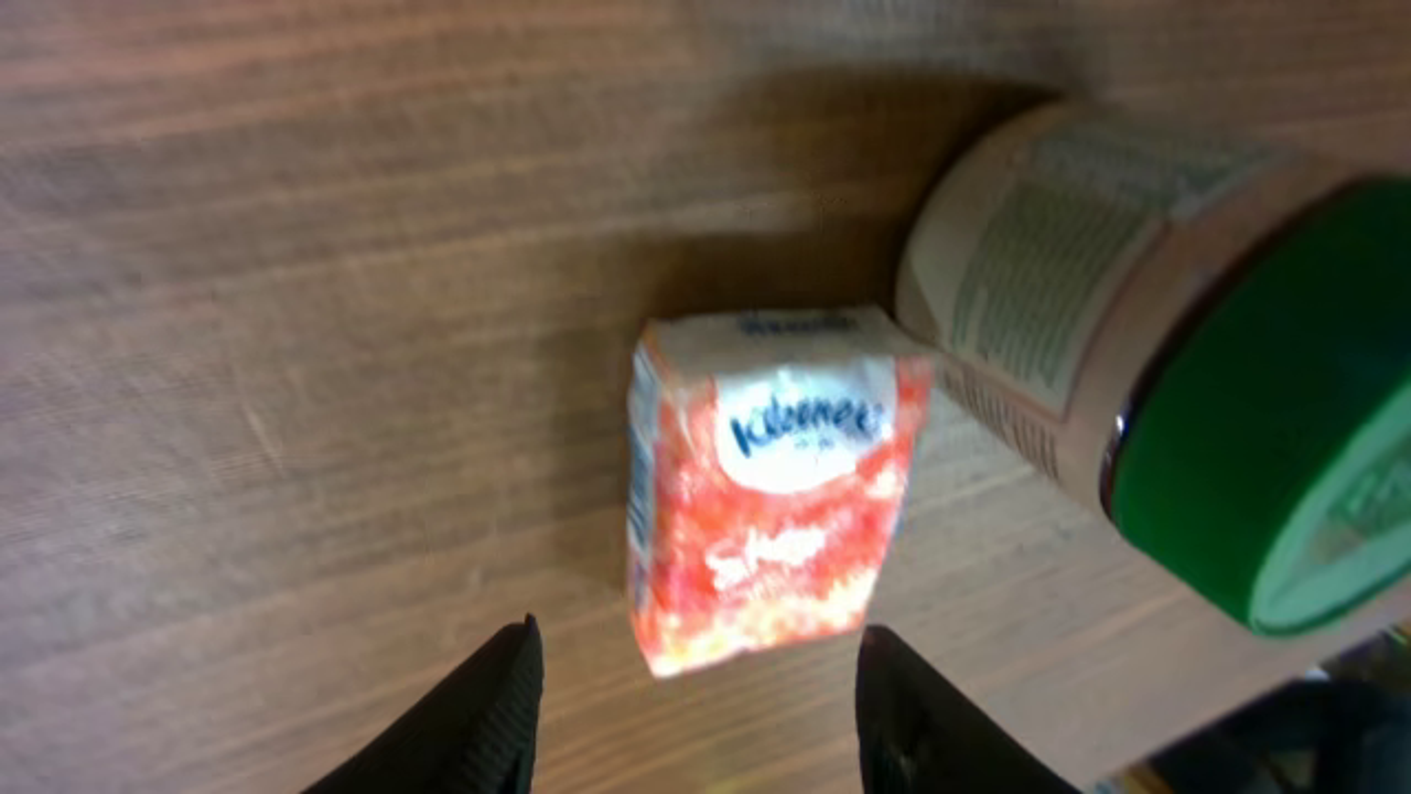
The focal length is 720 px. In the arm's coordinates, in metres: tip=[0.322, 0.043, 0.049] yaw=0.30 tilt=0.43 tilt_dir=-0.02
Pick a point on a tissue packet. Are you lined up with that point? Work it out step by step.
Tissue packet: at (777, 400)
Going straight down, the gripper lands at: (578, 423)
Error right in the image ≈ 0.029 m
Error up in the image ≈ 0.015 m
Image right, in the arm's axes = (cos(yaw), sin(yaw)) = (cos(0.30), sin(0.30)) = (0.955, 0.296)
Image up, in the arm's axes = (-sin(yaw), cos(yaw)) = (-0.296, 0.955)
Move = error right · image right + error up · image up = 0.029 · (0.955, 0.296) + 0.015 · (-0.296, 0.955) = (0.023, 0.023) m
Target = tip + move = (0.322, 0.043) + (0.023, 0.023) = (0.345, 0.066) m
Length of the move = √(0.023² + 0.023²) = 0.033 m
Lined up (within 0.02 m)? 0.033 ≥ 0.02, so no
